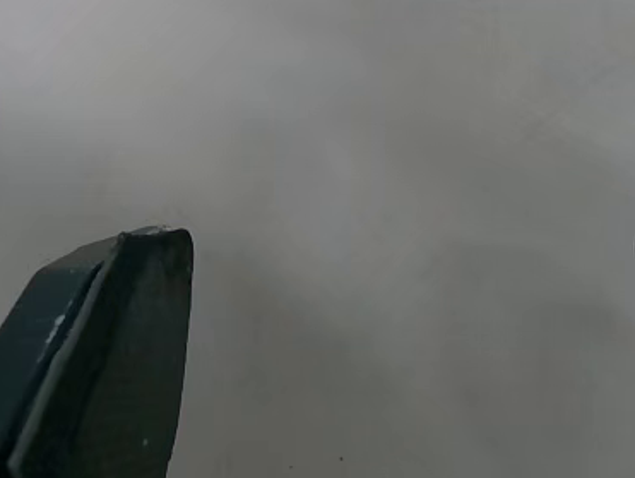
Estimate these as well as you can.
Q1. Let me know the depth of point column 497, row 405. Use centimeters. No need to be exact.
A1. 12 centimeters

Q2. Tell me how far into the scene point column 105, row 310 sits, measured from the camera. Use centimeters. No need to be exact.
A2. 7 centimeters

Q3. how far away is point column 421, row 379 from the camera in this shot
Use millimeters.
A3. 130 millimeters

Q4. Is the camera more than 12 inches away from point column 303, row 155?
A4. No

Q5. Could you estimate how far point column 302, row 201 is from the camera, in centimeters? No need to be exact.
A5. 16 centimeters

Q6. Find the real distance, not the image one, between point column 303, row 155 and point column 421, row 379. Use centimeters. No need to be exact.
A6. 7 centimeters

